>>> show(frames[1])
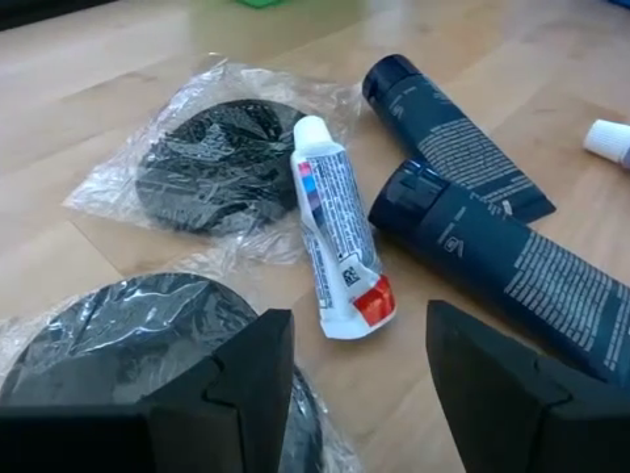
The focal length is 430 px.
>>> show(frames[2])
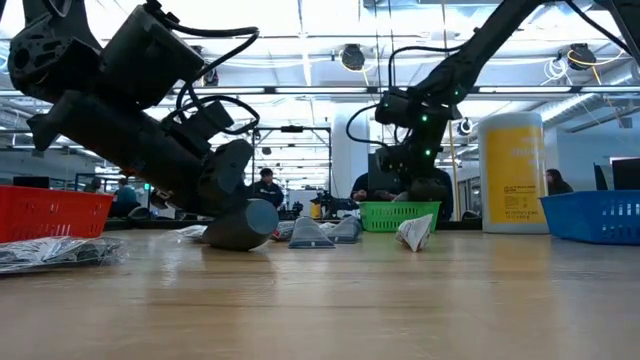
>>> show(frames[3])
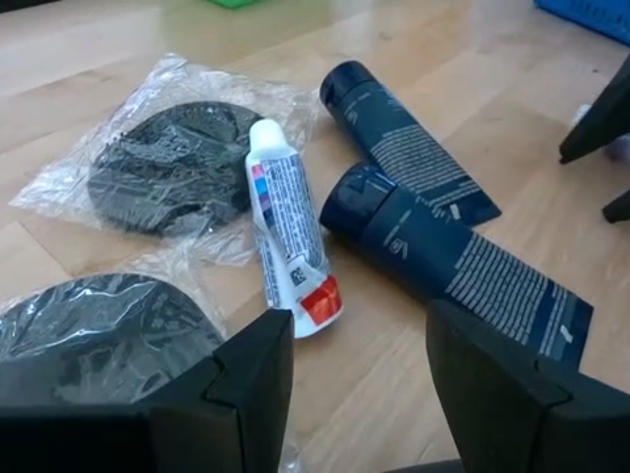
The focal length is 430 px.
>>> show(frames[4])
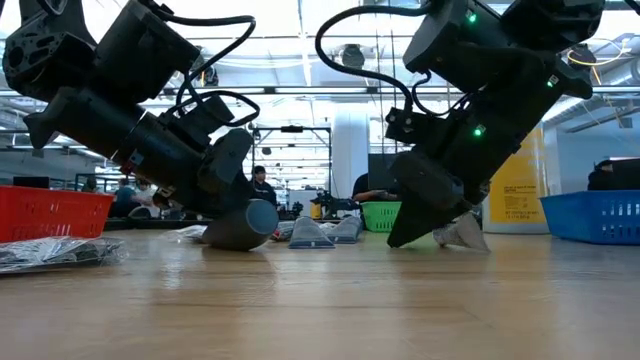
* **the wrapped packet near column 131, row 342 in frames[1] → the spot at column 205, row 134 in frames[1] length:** 11.0 cm
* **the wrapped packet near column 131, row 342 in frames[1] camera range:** 11.8 cm
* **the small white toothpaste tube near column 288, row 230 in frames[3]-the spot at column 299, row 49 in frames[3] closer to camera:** the small white toothpaste tube near column 288, row 230 in frames[3]
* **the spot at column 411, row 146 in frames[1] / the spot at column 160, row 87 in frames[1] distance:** 14.7 cm
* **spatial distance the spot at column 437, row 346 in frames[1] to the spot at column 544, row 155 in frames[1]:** 14.7 cm
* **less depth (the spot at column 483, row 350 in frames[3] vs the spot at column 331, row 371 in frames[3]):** the spot at column 483, row 350 in frames[3]
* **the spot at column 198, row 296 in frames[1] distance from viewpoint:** 13.3 cm
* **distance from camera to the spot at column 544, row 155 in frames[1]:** 20.1 cm
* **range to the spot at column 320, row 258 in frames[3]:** 13.9 cm
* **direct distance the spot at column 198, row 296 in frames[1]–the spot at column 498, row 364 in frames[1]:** 9.2 cm
